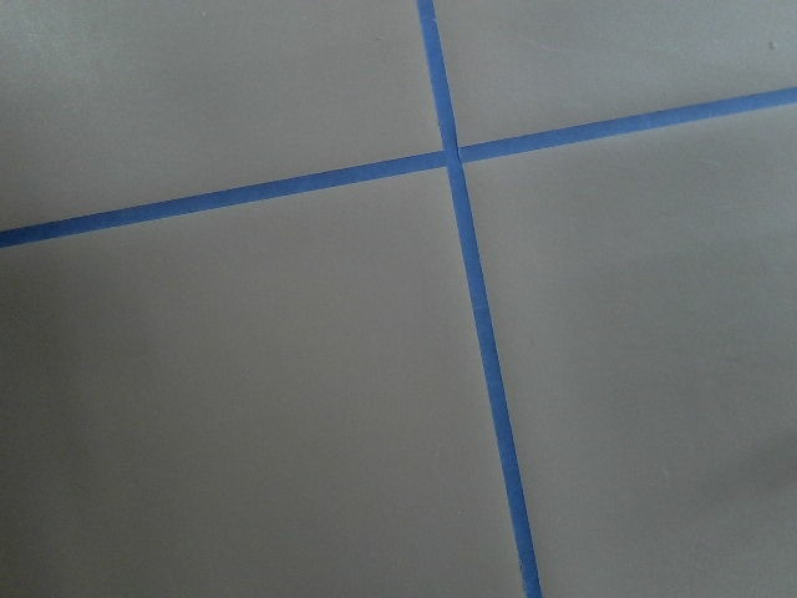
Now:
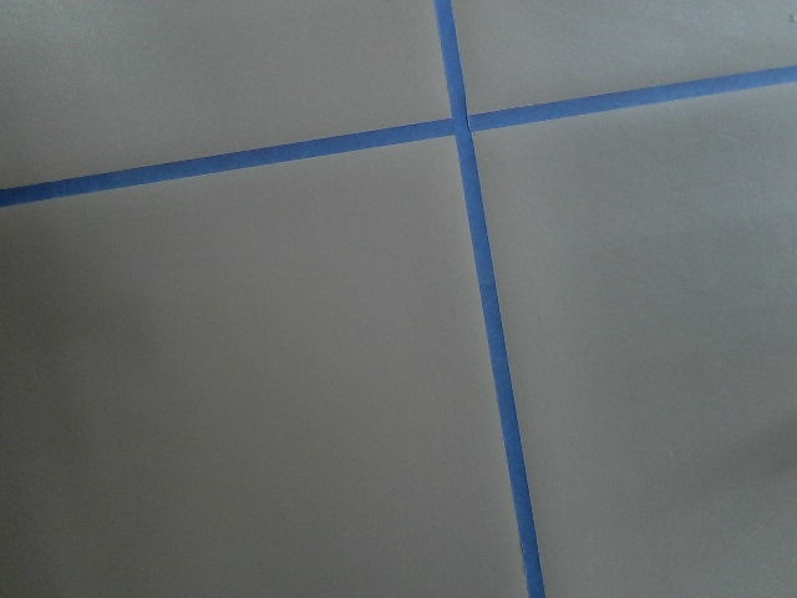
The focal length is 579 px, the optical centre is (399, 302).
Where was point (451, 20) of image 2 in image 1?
[440, 56]
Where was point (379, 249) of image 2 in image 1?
[375, 278]
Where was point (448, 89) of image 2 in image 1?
[439, 122]
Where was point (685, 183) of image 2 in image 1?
[672, 208]
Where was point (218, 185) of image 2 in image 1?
[219, 219]
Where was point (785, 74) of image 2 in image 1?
[766, 99]
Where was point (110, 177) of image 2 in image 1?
[115, 215]
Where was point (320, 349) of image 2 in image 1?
[320, 376]
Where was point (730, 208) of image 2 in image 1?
[716, 231]
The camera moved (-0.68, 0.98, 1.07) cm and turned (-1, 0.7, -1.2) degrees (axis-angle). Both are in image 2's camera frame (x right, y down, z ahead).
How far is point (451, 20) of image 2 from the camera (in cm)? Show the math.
Match in image 1: (440, 56)
Lens distortion: small
With the camera's turn undone = (440, 56) rotated by (1, -0.7, 1.2) degrees = (438, 45)
Shift in y = 45 − 20 = 25 px
Pixels from centre = 45 − 302 = -257 px
Depth = (focal length × move down − pixels from centre × move ahead) ÷ shift = (579 × 0.98 − (-257) × 1.07) ÷ 25 = (567.42 − (-274.99)) ÷ 25 = 842.41 ÷ 25 = 33.7 cm
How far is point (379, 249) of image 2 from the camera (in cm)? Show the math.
Match in image 1: (375, 278)
Lens distortion: small
With the camera's turn undone = (375, 278) rotated by (1, -0.7, 1.2) degrees = (369, 267)
Shift in y = 267 − 249 = 18 px
Pixels from centre = 267 − 302 = -35 px
Depth = (focal length × move down − pixels from centre × move ahead) ÷ shift = (579 × 0.98 − (-35) × 1.07) ÷ 18 = (567.42 − (-37.45)) ÷ 18 = 604.87 ÷ 18 = 33.6 cm
